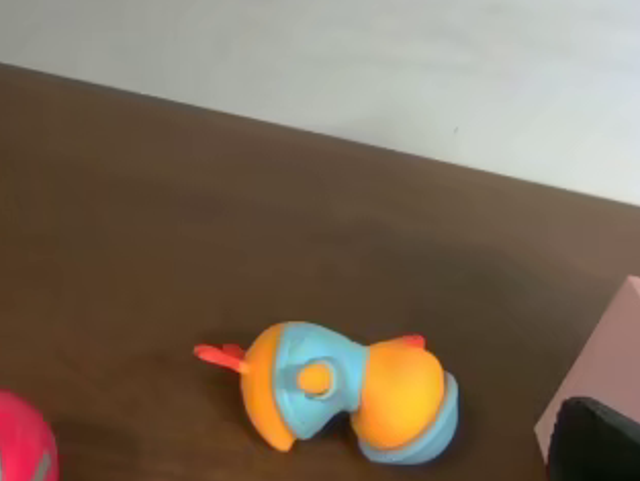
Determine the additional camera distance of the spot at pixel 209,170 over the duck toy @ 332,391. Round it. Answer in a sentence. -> Measured from the camera, the spot at pixel 209,170 sits behind the duck toy @ 332,391 by 0.23 m.
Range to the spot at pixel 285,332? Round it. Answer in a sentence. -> Seen from the camera, the spot at pixel 285,332 lies at a depth of 0.30 m.
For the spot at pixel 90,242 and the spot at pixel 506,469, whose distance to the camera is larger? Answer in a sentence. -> Between the spot at pixel 90,242 and the spot at pixel 506,469, the more distant from the lens is the spot at pixel 90,242.
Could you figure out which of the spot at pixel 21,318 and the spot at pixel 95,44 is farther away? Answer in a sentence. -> From the camera's viewpoint, the farther of the spot at pixel 21,318 and the spot at pixel 95,44 is the spot at pixel 95,44.
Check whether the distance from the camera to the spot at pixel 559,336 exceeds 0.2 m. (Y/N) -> Y
